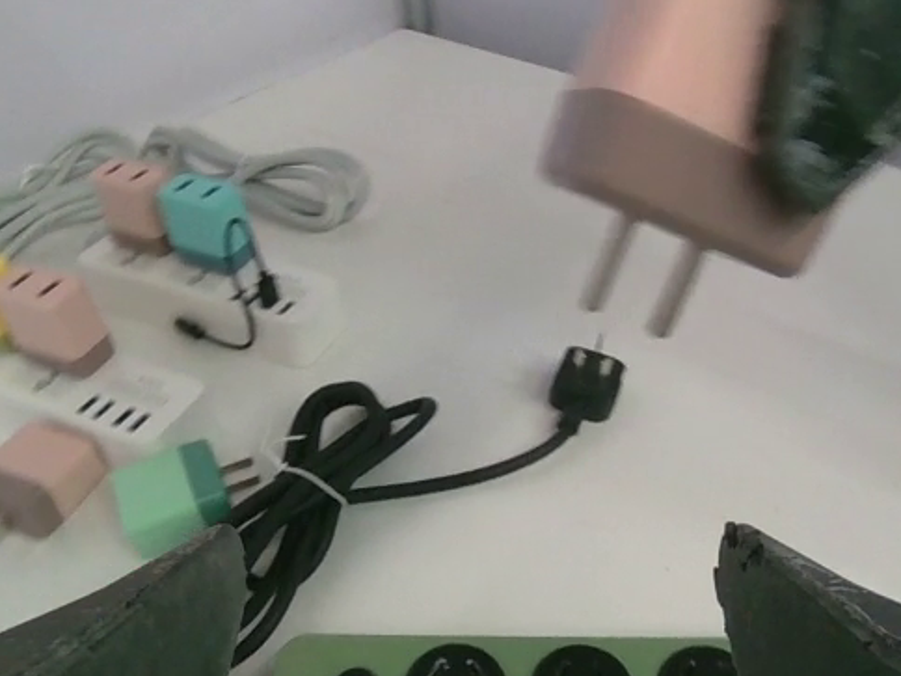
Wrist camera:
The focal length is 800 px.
If a loop walks image rows from top to bottom, which of the teal adapter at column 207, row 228 or the plug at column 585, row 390 does it hit last? Answer in JSON.
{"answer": "the plug"}
After releasing the teal adapter, which way in the camera image should the wrist move to get to the plug, right or left? Answer in JSON.
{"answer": "right"}
If I tell a helper to swap the plug with the teal adapter, in which direction would they carry the plug across the image, left or right? Answer in JSON.
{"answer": "left"}
